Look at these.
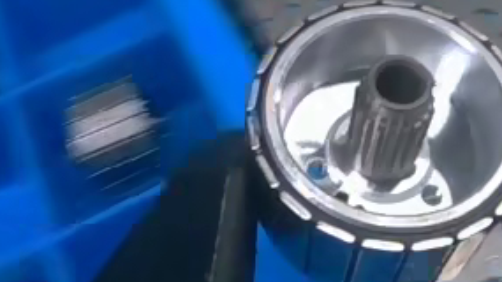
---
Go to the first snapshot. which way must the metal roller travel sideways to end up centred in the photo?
Left.
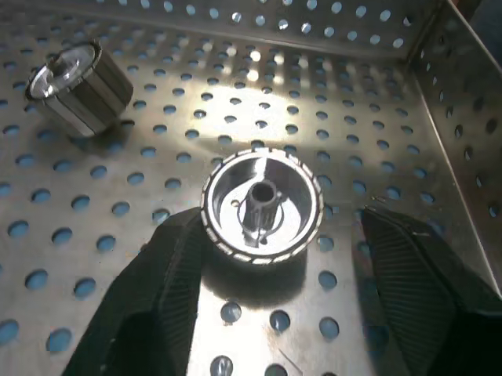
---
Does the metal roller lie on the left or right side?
Left.
